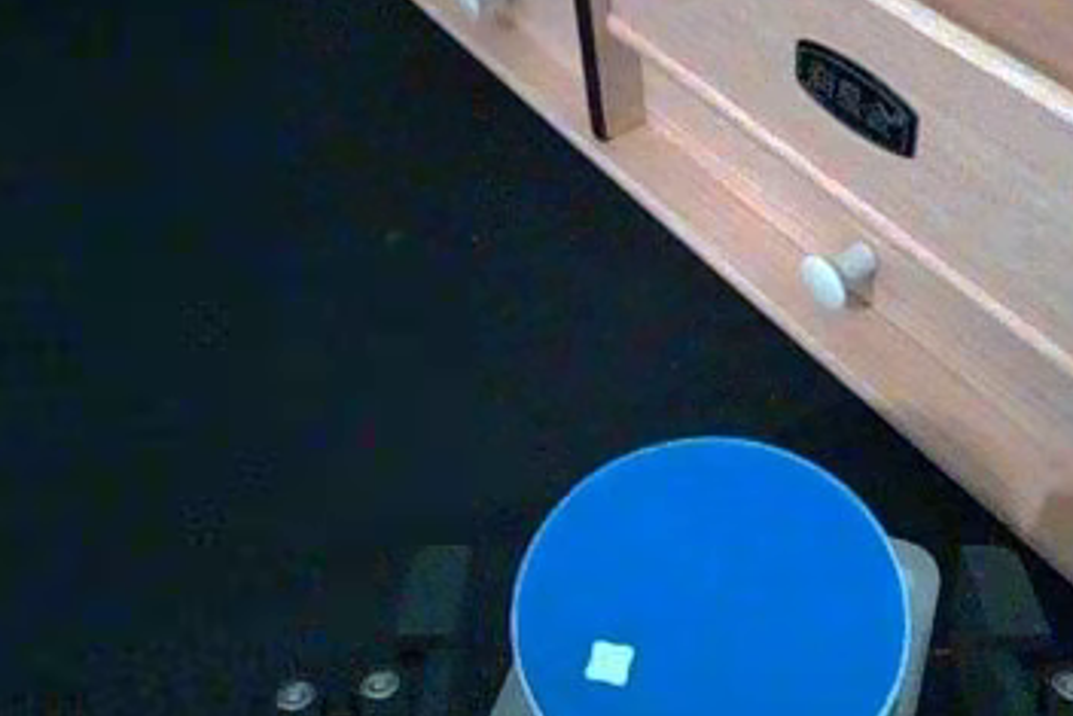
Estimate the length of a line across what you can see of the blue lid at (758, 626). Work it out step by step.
Actual span: about 5.2 cm
Edges: (513, 626), (906, 626)
Span in the image = 906 - 513 = 393 px
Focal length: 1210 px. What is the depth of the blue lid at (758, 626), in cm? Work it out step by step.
Depth = focal length * actual span / span in the image = 1210 * 5.2 / 393 = 16.0 cm
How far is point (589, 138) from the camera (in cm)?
30.7
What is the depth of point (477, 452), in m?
0.251
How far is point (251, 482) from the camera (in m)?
0.249
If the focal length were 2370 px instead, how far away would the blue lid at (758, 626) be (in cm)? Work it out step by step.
Depth = focal length * actual span / span in the image = 2370 * 5.2 / 393 = 31.4 cm
